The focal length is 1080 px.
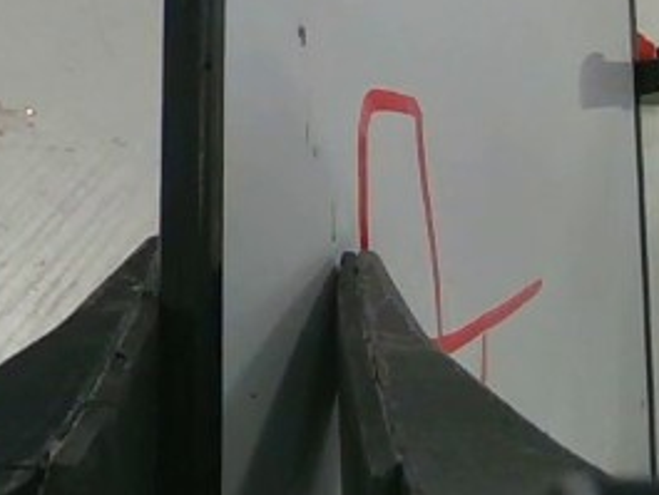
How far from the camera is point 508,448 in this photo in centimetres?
8.4

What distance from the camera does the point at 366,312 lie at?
0.117 meters

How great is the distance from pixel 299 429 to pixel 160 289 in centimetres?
2.8

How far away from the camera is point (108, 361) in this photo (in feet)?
0.331

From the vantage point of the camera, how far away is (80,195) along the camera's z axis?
36.9 cm

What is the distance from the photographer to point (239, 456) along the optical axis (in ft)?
0.404

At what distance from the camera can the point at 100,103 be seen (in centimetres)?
37.2

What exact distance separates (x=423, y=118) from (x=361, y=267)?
2.50 inches

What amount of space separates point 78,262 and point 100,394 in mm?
280

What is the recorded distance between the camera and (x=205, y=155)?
12.0 centimetres

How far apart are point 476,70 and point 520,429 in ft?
0.475

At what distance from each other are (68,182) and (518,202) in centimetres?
18.0

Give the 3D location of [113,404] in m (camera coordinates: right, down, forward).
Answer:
(-0.019, 0.013, 0.093)

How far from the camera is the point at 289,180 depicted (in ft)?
0.457

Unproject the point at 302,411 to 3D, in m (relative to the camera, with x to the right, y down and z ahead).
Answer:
(-0.004, 0.020, 0.138)

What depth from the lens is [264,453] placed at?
12.9cm

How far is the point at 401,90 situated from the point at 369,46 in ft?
0.051

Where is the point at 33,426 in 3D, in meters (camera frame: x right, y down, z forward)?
(-0.023, 0.014, 0.086)
